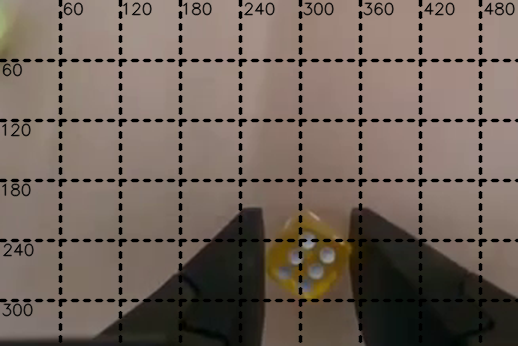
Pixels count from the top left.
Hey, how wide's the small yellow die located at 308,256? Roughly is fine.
15 mm
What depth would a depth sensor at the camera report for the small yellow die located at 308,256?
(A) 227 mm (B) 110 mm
B
